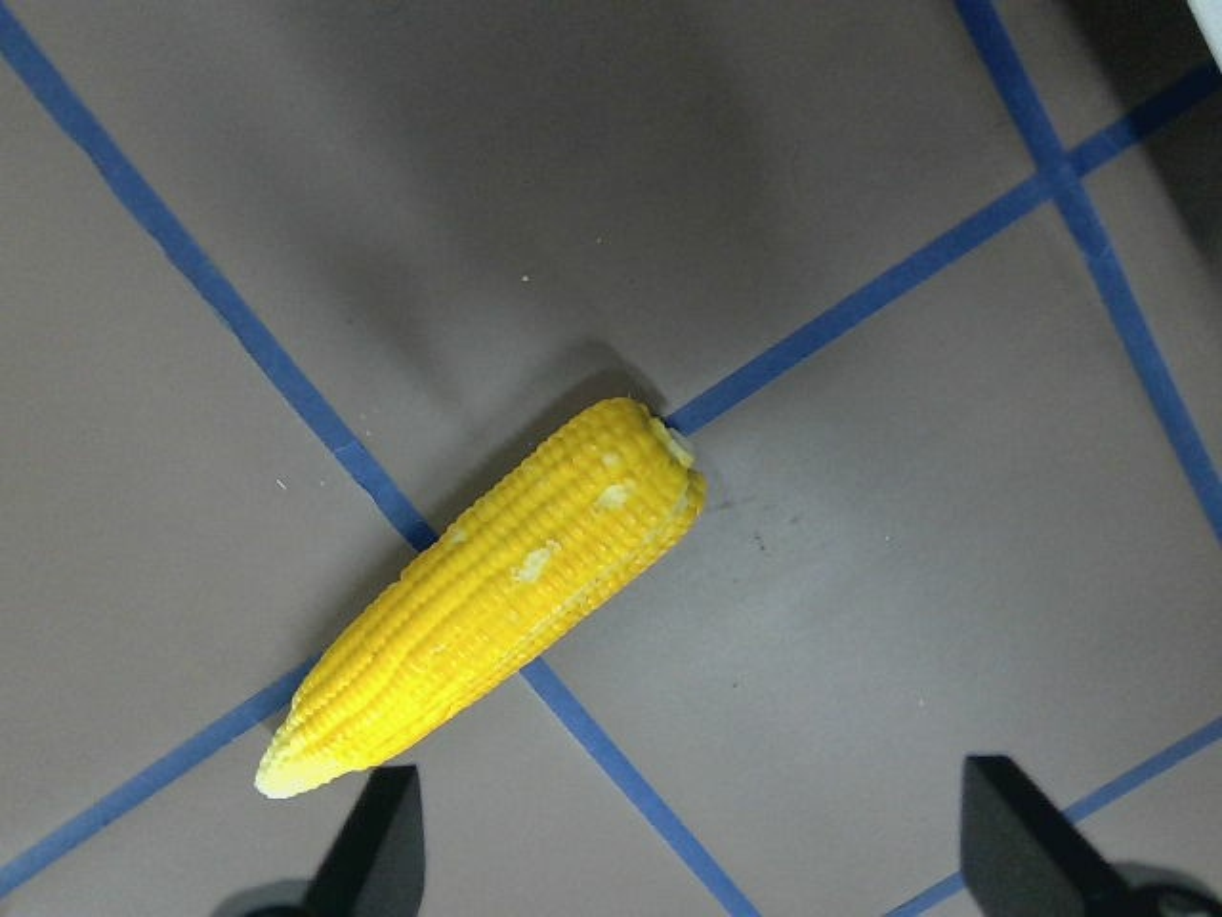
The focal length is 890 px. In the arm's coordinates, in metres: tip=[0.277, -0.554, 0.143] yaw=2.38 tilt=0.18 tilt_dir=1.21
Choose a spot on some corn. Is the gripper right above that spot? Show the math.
Corn: at (604, 497)
Spot straight below the gripper: (633, 557)
Gap right in the image ~ -0.007 m
Gap up in the image ~ 0.019 m
Image right, in the arm's axes = (cos(yaw), sin(yaw)) = (cos(2.38), sin(2.38)) = (-0.724, 0.690)
Image up, in the arm's axes = (-sin(yaw), cos(yaw)) = (-0.690, -0.724)
Move = gap right * image right + gap up * image up = -0.007 * (-0.724, 0.690) + 0.019 * (-0.690, -0.724) = (-0.008, -0.019) m
New position = tip + move = (0.277, -0.554) + (-0.008, -0.019) = (0.269, -0.573) m
Length of the move = sqrt((-0.008)**2 + (-0.019)**2) = 0.021 m
Lined up (within 0.02 m)? 0.021 >= 0.02, so no
